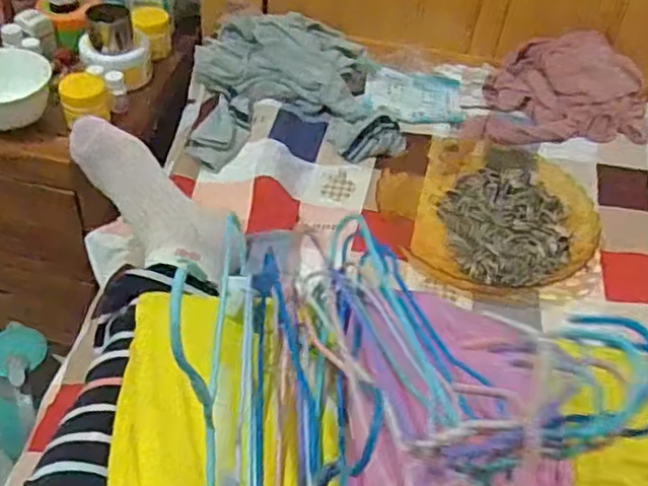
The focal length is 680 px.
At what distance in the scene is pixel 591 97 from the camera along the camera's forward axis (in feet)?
3.334

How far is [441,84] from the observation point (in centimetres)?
103.9

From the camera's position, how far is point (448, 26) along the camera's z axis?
3.472ft

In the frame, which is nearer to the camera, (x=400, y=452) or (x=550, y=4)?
(x=400, y=452)

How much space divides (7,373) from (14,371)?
26 mm

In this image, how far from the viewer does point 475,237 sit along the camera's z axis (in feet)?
2.780

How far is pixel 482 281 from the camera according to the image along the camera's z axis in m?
0.800

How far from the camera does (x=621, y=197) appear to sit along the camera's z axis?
937mm

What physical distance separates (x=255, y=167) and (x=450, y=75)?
0.366 metres

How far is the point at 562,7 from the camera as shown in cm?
104.6

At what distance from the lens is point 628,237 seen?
0.897 metres

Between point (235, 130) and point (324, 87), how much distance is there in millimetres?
144

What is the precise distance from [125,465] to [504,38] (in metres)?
0.872

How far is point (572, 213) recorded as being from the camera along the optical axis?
0.866 m

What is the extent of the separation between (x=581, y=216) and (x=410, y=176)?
21.4cm

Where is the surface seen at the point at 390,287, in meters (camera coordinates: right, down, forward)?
(0.047, 0.033, 0.493)

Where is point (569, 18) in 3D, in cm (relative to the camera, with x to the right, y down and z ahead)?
(35.4, -32.2, 105.4)

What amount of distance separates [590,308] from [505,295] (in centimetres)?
9.8

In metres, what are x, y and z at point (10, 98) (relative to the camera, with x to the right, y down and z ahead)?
(-0.396, -0.180, 0.858)
